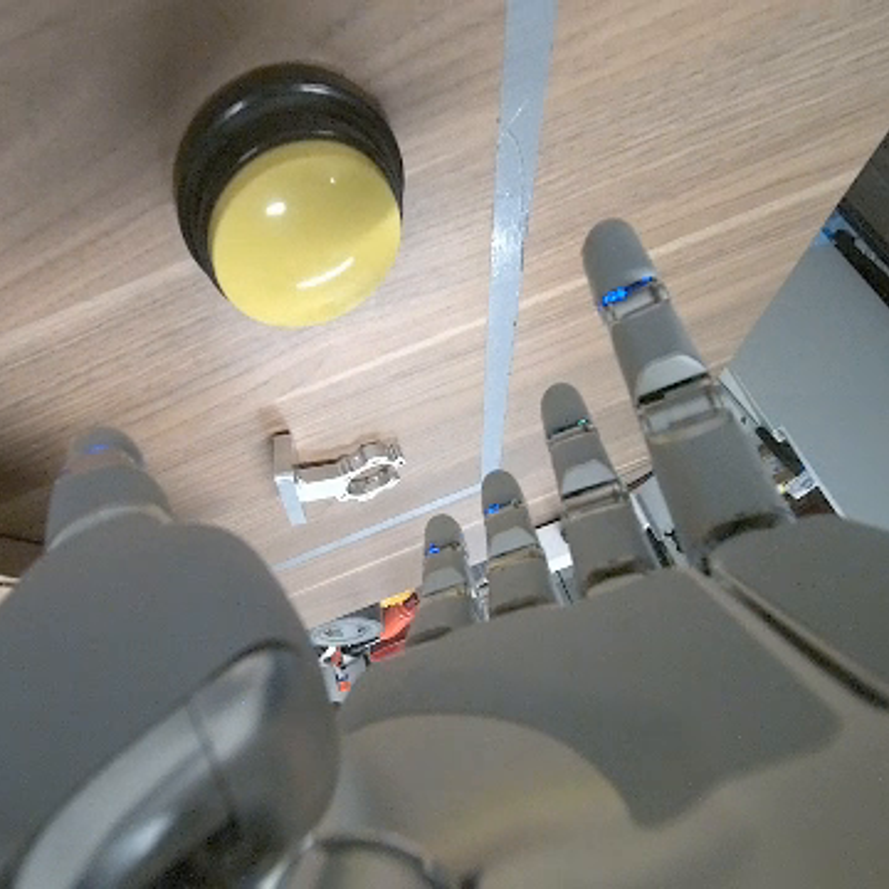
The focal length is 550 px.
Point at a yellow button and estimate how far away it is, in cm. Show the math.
Position in the image: (307, 208)
Opposite edges: (211, 234), (398, 234)
Size in the image = 398 - 211 = 187 px
Physical size ~ 6.9 cm
Depth = focal length * physical size / size in the image = 550 * 6.9 / 187 = 20.3 cm
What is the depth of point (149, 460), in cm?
33.3
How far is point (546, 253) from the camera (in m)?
0.29
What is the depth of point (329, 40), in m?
0.18
